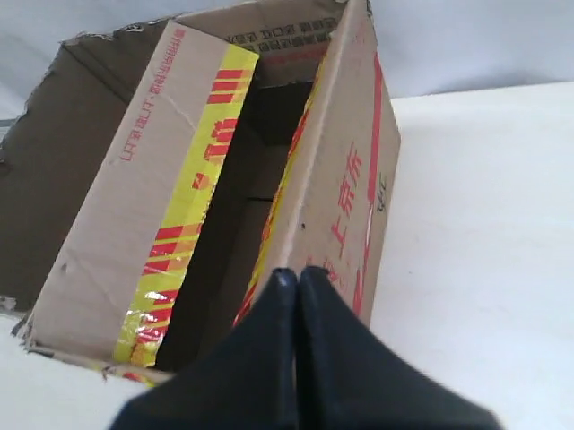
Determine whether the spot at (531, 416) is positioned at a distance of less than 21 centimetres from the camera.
no
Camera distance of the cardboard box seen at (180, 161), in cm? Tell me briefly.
Close to 36 centimetres.
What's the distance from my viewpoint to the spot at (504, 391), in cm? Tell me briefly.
34 centimetres from the camera.
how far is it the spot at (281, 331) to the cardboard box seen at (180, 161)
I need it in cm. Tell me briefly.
It comes to 29 centimetres.
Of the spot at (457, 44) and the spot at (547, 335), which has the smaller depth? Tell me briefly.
The spot at (547, 335).
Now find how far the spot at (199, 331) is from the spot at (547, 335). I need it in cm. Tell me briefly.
They're about 32 centimetres apart.
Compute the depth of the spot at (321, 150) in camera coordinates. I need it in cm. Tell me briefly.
Estimated at 27 centimetres.
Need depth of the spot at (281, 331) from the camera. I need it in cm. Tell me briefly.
Maybe 8 centimetres.
